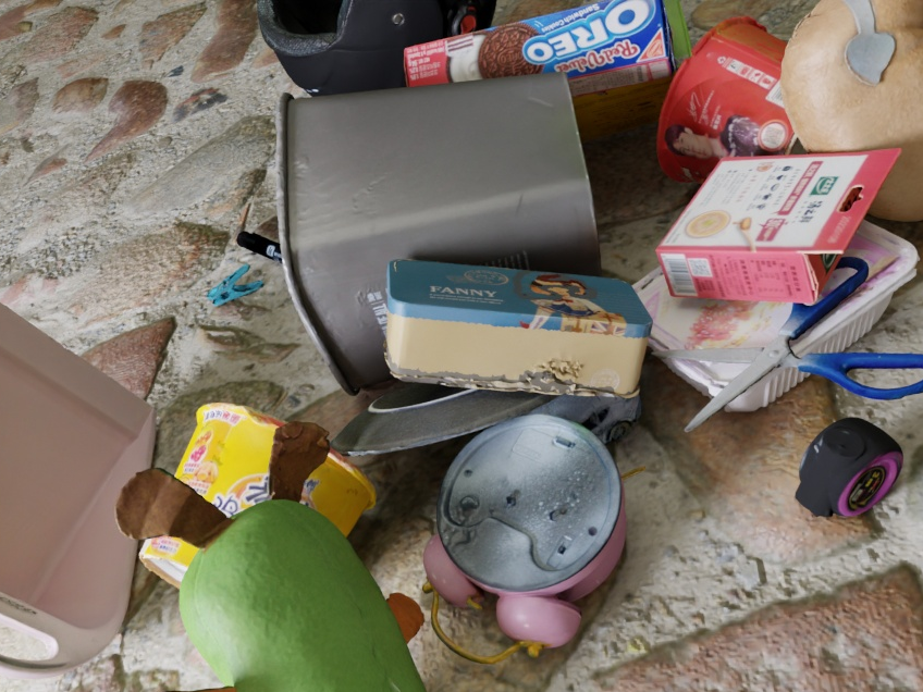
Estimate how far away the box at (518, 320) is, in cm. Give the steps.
Opposite edges: (386, 318), (648, 343)
Real span ≈ 17.2 cm
Span in pixels = √((648 - 386)² + (343 - 318)²) = 263 px
Focal length ≈ 1000 px
Distance = focal length · real span / span in pixels = 1000 · 17.2 / 263 = 65.4 cm
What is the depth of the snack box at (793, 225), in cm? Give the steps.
Opposite edges: (671, 293), (899, 151)
Real span ≈ 17.8 cm
Span in pixels = √((899 - 671)² + (293 - 151)²) = 269 px
Distance = focal length · real span / span in pixels = 1000 · 17.8 / 269 = 66.2 cm
